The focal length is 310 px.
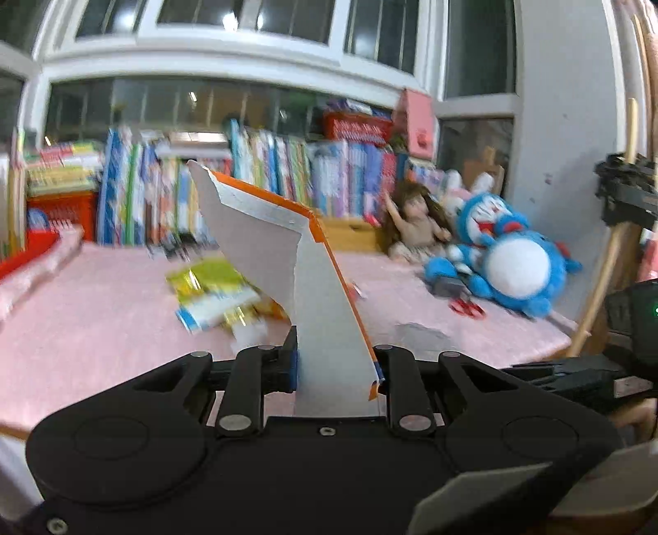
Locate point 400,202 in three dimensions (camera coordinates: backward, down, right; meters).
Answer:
(-0.827, -0.159, 0.205)

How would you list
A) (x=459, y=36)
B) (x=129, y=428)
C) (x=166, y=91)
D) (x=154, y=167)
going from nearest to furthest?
(x=129, y=428) → (x=154, y=167) → (x=166, y=91) → (x=459, y=36)

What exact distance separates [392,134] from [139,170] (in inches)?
31.54

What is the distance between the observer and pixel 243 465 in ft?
0.155

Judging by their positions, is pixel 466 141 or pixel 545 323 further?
pixel 466 141

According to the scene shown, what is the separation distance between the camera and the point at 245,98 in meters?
0.931

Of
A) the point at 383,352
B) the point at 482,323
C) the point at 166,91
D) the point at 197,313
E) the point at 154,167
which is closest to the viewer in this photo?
the point at 383,352

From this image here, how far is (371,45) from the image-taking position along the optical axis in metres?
1.005

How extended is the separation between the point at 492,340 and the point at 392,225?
49.2cm

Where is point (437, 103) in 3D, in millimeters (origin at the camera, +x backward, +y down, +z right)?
(-1020, -602, 426)

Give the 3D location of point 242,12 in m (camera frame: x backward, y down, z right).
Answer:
(-0.758, -0.834, -0.284)

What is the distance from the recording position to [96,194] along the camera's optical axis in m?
0.588

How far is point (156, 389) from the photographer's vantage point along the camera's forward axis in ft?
0.233

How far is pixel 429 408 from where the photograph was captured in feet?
0.205

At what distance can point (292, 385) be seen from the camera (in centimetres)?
9.2

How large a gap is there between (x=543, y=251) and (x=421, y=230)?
368 mm

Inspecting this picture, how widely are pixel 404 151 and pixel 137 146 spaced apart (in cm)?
77.5

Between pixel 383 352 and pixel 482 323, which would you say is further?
pixel 482 323

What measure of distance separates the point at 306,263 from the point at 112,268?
558 mm

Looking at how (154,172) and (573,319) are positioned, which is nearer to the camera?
(573,319)

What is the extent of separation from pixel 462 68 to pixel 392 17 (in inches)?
14.36

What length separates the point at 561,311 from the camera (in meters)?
0.563

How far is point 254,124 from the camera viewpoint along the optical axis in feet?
3.215
